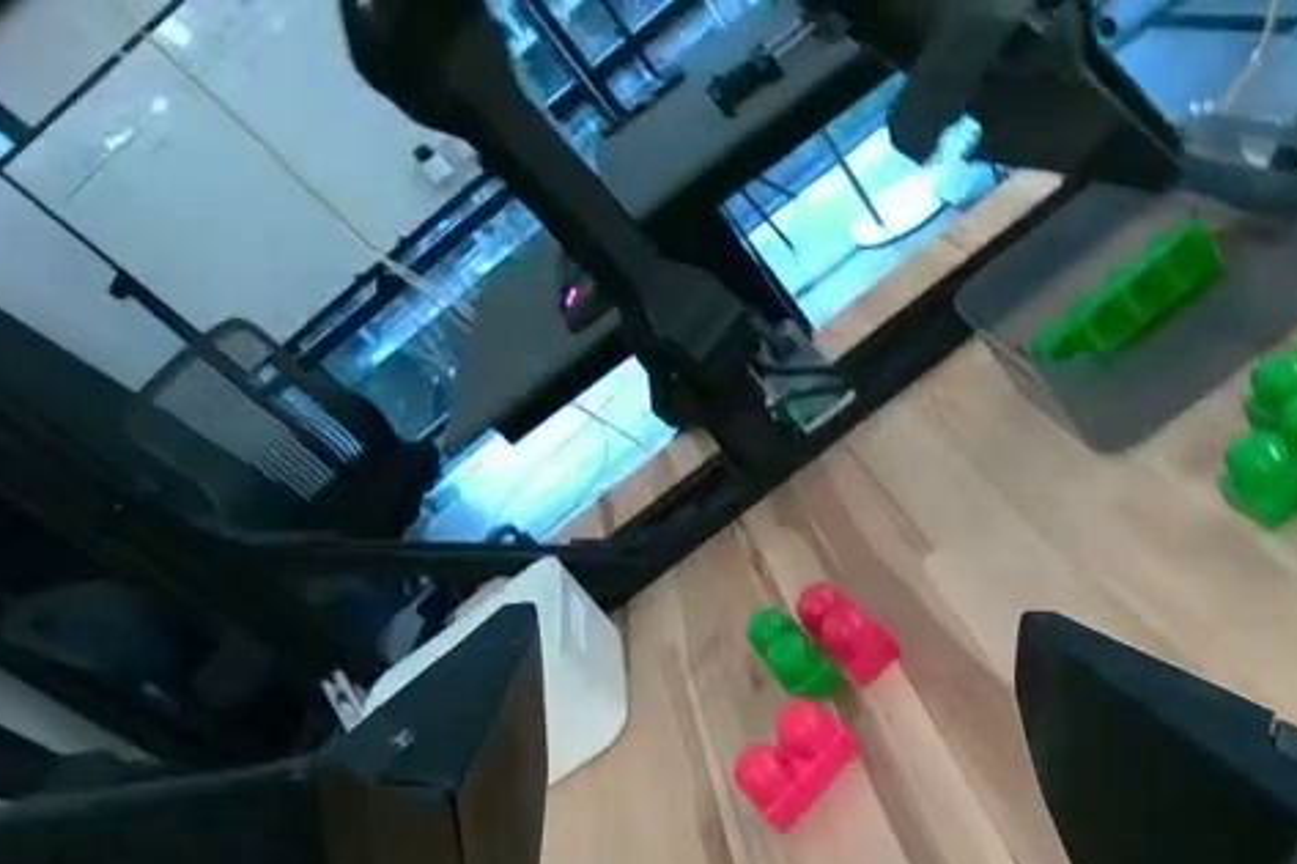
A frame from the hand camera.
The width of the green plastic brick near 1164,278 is 3.8 cm.
